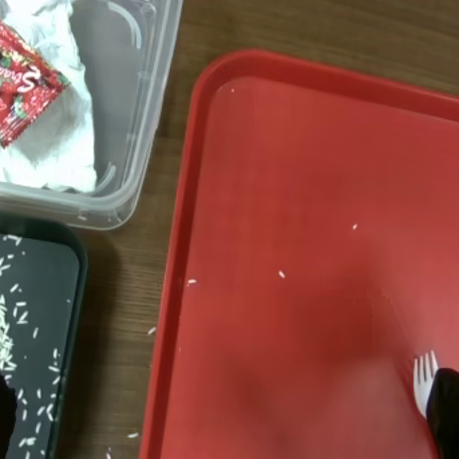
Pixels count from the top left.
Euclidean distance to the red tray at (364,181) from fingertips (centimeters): 27.7
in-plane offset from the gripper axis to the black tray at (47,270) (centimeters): left 11.4 / down 7.3
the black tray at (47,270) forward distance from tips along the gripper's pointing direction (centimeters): 17.6
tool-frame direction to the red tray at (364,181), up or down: down
